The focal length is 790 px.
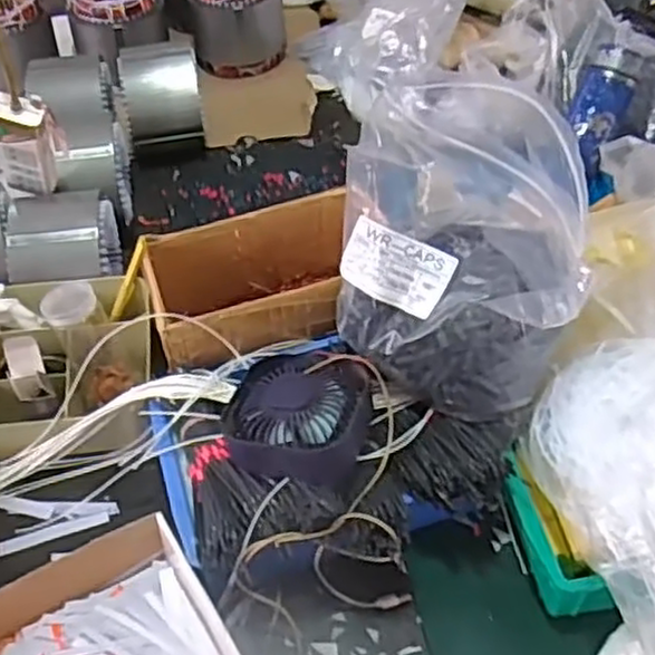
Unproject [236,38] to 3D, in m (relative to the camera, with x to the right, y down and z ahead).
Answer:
(-0.153, -0.485, 1.306)

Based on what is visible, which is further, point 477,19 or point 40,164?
point 477,19

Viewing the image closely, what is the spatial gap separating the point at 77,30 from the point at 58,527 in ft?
2.766

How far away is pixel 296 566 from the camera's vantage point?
753 millimetres

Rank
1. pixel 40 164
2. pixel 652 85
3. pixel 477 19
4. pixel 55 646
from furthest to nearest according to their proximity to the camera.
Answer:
pixel 477 19 → pixel 652 85 → pixel 40 164 → pixel 55 646

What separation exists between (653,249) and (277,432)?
1.348ft

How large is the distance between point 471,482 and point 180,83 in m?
0.727

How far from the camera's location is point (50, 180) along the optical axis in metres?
0.905

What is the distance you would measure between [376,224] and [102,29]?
2.566 ft

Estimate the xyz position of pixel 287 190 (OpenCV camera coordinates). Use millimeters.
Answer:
(-59, -201, 1152)

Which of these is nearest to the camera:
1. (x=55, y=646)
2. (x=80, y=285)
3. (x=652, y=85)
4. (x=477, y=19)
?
(x=55, y=646)

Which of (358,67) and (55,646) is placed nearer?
(55,646)

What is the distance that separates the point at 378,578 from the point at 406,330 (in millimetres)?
236

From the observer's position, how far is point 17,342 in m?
0.795

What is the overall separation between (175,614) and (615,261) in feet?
1.741

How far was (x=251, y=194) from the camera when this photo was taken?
3.755 feet

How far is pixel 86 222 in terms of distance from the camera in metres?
0.884

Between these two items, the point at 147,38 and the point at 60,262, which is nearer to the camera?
the point at 60,262

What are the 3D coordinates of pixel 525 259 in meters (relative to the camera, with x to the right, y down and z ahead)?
(0.163, -0.057, 0.669)

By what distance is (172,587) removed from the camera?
29.04 inches

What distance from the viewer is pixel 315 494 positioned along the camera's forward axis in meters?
0.667

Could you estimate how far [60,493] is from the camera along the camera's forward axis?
81.1 centimetres

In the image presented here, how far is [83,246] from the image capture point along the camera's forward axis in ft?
2.870
